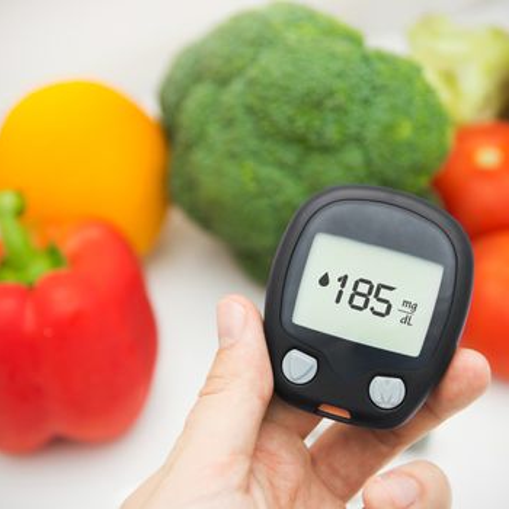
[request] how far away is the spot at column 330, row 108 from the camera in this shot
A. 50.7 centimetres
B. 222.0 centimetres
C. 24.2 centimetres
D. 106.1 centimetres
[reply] A
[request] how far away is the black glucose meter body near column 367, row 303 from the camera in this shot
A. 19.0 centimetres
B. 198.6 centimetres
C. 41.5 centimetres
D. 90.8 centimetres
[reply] C
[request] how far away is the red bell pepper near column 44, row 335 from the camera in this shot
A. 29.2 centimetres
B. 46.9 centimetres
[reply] B
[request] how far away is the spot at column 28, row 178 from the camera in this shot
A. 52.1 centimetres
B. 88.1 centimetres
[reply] A
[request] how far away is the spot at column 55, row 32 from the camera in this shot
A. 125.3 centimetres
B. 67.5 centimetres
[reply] B
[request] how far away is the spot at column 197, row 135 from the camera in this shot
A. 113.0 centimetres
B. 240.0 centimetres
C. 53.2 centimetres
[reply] C
